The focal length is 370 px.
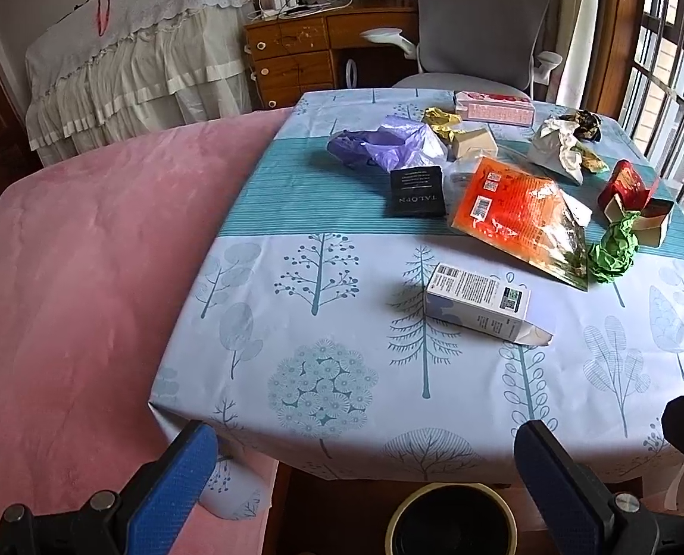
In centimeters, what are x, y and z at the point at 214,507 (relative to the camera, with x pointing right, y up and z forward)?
(-16.4, -27.9, 36.9)

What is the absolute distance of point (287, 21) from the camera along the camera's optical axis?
3.938 feet

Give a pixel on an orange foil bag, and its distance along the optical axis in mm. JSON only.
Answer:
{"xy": [519, 214], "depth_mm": 338}

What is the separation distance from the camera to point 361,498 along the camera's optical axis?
77.4 cm

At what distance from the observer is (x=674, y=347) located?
0.252 m

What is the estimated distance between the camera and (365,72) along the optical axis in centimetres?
147.6

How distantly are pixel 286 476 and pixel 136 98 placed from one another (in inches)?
67.33

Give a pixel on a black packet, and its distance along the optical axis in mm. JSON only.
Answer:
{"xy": [416, 191], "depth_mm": 413}

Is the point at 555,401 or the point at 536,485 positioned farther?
the point at 555,401

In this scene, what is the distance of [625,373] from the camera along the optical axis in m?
0.248

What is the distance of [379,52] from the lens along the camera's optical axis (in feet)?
4.542

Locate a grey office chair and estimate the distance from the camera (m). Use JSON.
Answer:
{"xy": [480, 21], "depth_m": 0.978}

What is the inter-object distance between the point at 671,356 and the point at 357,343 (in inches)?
12.54

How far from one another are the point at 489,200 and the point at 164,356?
1.177 ft

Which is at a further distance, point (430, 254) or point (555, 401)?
point (430, 254)

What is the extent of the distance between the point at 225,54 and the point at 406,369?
5.185 ft

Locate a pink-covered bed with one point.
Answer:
(37, 306)

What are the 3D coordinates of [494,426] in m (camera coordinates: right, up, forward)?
(0.116, -0.111, 0.245)

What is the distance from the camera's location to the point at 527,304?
26.8cm

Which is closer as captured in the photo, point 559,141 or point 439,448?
point 439,448

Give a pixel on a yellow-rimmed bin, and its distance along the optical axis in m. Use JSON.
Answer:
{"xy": [450, 541], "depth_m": 0.628}

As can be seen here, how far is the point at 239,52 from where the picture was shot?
1378 millimetres

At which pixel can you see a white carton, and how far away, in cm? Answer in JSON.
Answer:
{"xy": [480, 303], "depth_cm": 27.7}
